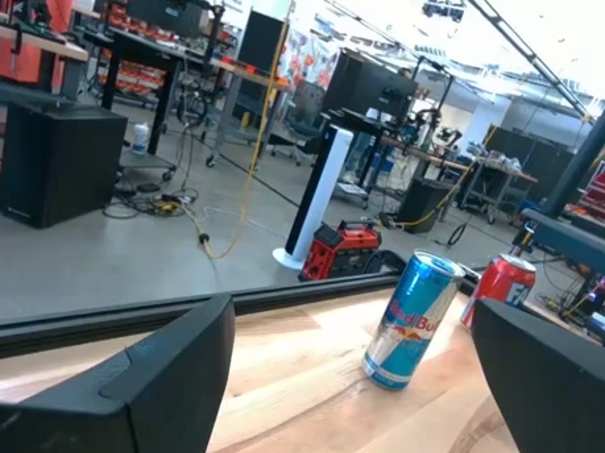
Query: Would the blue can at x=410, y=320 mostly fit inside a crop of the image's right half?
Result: yes
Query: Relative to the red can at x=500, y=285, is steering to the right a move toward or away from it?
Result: toward
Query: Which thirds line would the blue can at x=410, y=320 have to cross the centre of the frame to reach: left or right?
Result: left
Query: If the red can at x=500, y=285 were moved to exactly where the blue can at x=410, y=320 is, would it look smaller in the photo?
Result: no
